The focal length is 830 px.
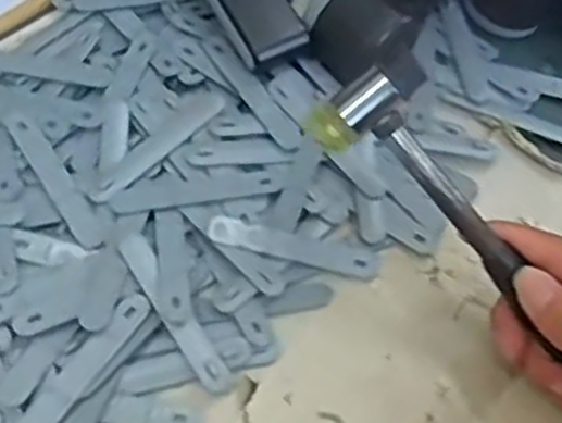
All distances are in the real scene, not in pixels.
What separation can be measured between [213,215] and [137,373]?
0.309 feet

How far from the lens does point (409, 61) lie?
51.8 cm

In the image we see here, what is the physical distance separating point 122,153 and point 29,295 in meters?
0.096

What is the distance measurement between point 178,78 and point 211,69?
21 millimetres

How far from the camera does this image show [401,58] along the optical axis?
515 millimetres

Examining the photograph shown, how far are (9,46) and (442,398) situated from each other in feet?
1.099

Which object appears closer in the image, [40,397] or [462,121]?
[40,397]

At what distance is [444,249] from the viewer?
18.16 inches

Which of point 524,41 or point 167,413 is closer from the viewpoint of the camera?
point 167,413

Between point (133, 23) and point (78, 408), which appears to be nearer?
point (78, 408)

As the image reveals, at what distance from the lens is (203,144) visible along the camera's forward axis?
1.559 ft

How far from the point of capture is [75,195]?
0.461m

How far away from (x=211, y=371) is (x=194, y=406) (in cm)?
2.0

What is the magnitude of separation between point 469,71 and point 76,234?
26.2cm

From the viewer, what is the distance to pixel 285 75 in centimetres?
49.8

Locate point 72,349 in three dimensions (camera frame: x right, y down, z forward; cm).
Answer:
(-10.5, 6.9, 42.4)

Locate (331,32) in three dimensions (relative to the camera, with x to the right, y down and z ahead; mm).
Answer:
(31, -109, 495)

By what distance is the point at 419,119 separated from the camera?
49.9 cm

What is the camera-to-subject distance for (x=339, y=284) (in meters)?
0.455

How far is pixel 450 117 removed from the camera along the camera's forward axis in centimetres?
50.4

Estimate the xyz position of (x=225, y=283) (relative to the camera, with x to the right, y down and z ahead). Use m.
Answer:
(-0.029, 0.038, 0.445)
